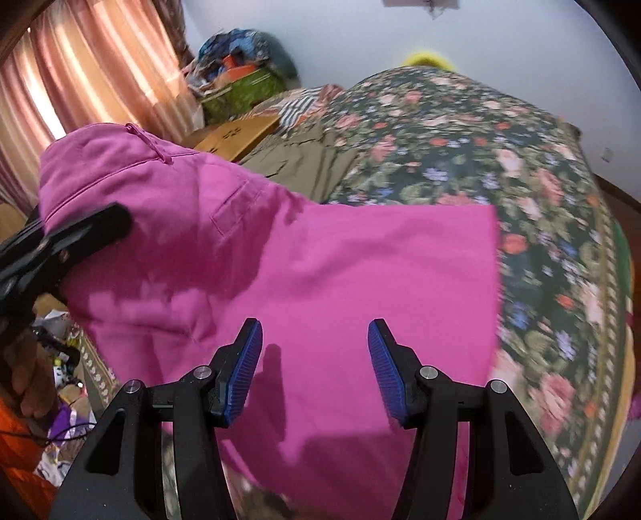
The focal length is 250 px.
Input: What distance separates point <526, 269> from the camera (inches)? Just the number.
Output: 7.0
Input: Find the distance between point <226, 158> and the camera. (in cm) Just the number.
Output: 65.1
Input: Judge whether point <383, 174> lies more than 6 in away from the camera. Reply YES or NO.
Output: YES.
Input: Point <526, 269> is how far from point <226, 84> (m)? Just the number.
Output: 1.682
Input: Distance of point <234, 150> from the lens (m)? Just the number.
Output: 0.672
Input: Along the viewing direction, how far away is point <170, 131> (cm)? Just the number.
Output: 131.5
